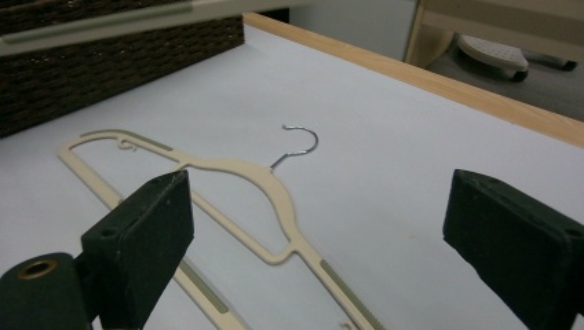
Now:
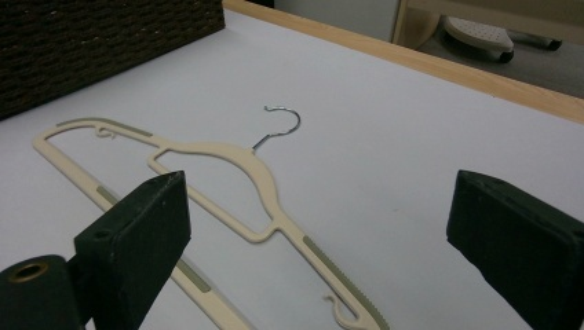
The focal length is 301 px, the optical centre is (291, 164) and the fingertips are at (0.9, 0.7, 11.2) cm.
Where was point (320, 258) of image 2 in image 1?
[337, 283]
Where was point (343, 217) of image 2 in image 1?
[360, 242]
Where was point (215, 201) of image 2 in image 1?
[234, 220]
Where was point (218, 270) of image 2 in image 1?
[235, 290]
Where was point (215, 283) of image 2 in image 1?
[232, 304]
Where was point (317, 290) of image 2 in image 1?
[333, 316]
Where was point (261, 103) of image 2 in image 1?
[278, 122]
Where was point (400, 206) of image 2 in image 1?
[415, 233]
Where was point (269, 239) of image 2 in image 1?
[286, 262]
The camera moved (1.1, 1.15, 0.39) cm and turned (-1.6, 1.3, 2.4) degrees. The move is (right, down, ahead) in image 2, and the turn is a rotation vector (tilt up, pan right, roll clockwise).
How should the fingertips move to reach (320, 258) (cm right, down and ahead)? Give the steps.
In image 1: (337, 283)
Lens distortion: small
Corrected for the turn = (337, 283) rotated by (1.6, -1.3, -2.4) degrees = (334, 271)
Parallax in x = 334 - 320 = 14 px
Pixels from centre = 334 - 291 = 43 px
Depth = (focal length · move right - pixels from centre · move ahead) / parallax = (301 · 1.1 - 43 · 0.39) / 14 = (331.1 - 16.77) / 14 = 314.33 / 14 = 22.5 cm
Right of the camera = (x - centre x) · depth / focal length = (320 - 291) · 22.5 / 301 = 2.2 cm
Down from the camera = (y - centre y) · depth / focal length = (258 - 164) · 22.5 / 301 = 7.0 cm
From the fingertips = (right, down, depth) - fingertips = (2.2, 7.0, 22.5) - (0.9, 0.7, 11.2) = (1.3, 6.3, 11.3) cm
Between the fingers? no
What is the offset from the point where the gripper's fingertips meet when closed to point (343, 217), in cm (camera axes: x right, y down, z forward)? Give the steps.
In image 1: (360, 242)
Lens distortion: small
Corrected for the turn = (360, 242) rotated by (1.6, -1.3, -2.4) degrees = (355, 230)
Parallax in y = 230 - 217 = 13 px
Pixels from centre = 230 - 164 = 66 px
Depth = (focal length · move down - pixels from centre · move ahead) / parallax = (301 · 1.15 - 66 · 0.39) / 13 = (346.15 - 25.74) / 13 = 320.41 / 13 = 24.6 cm
Right of the camera = (x - centre x) · depth / focal length = (343 - 291) · 24.6 / 301 = 4.2 cm
Down from the camera = (y - centre y) · depth / focal length = (217 - 164) · 24.6 / 301 = 4.3 cm
From the fingertips = (right, down, depth) - fingertips = (4.2, 4.3, 24.6) - (0.9, 0.7, 11.2) = (3.3, 3.6, 13.4) cm
Between the fingers? no
